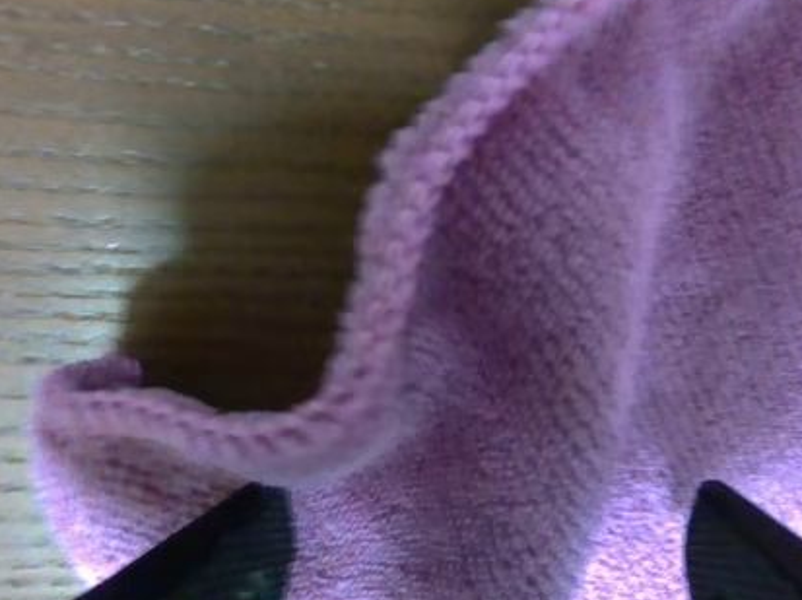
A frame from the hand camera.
For the fingers to point right at the purple cloth at pixel (731, 241), the wrist-cam view says move up.
Along the tool axis, the purple cloth at pixel (731, 241) sits beyond the tool tip by 0.012 metres.
For the fingers to line up with the purple cloth at pixel (731, 241), the hand should shift 0.036 metres to the right.
